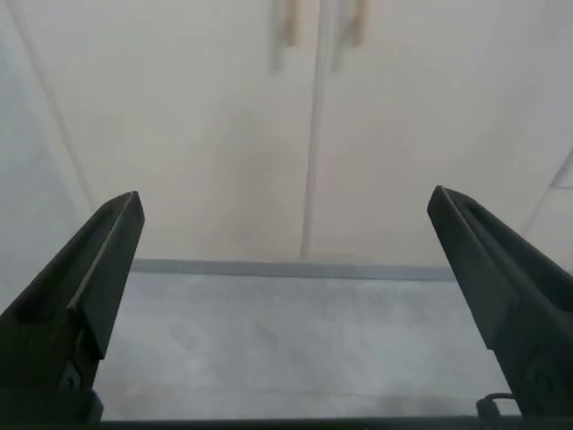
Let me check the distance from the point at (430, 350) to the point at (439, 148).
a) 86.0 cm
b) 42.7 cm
b) 42.7 cm
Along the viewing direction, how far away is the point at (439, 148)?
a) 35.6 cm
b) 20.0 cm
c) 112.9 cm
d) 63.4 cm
d) 63.4 cm
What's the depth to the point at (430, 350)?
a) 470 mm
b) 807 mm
b) 807 mm
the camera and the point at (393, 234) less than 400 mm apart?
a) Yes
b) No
b) No
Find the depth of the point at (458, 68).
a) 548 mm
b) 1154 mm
a) 548 mm
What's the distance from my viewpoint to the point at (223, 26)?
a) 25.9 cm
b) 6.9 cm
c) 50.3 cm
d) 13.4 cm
c) 50.3 cm
